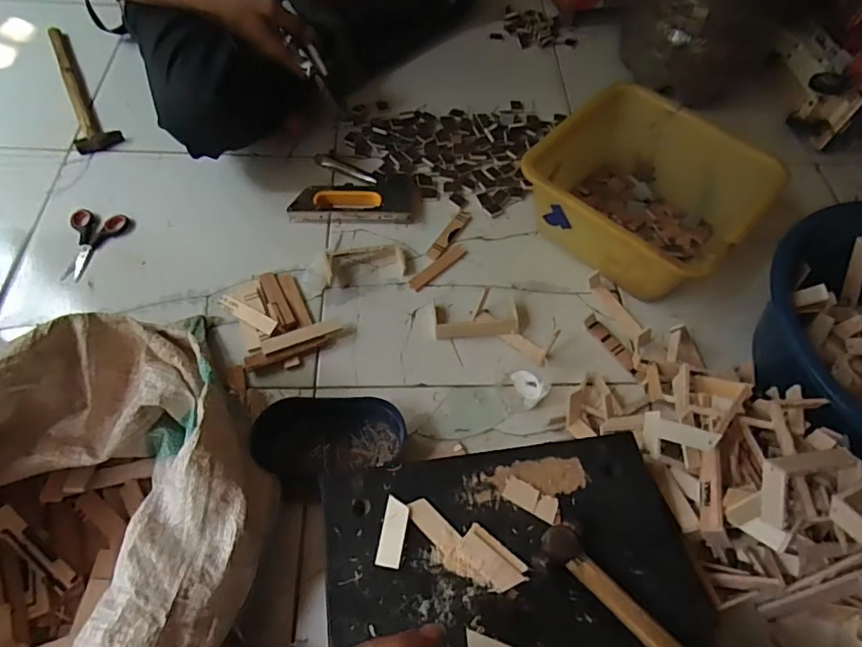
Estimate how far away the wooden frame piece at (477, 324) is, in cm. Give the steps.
Edge pixels: (434, 324), (519, 318)
Physical size across the line of sight ≈ 10.9 cm
Size in the image = √((519 − 434)² + (324 − 318)²) = 85 px
Focal length ≈ 530 px
Distance = focal length × physical size / size in the image = 530 × 10.9 / 85 = 68.0 cm
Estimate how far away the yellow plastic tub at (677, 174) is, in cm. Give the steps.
Edge pixels: (554, 128), (733, 247)
Physical size across the line of sight ≈ 29.6 cm
Size in the image = √((733 − 554)² + (247 − 128)²) = 215 px
Distance = focal length × physical size / size in the image = 530 × 29.6 / 215 = 73.0 cm
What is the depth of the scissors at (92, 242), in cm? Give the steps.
Edge pixels: (85, 208), (75, 282)
Physical size across the line of sight ≈ 10.0 cm
Size in the image = √((85 − 75)² + (282 − 208)²) = 75 px
Distance = focal length × physical size / size in the image = 530 × 10.0 / 75 = 70.7 cm
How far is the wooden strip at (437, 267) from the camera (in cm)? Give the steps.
Edge pixels: (411, 288), (464, 246)
Physical size across the line of sight ≈ 9.3 cm
Size in the image = √((464 − 411)² + (288 − 246)²) = 68 px
Distance = focal length × physical size / size in the image = 530 × 9.3 / 68 = 72.5 cm
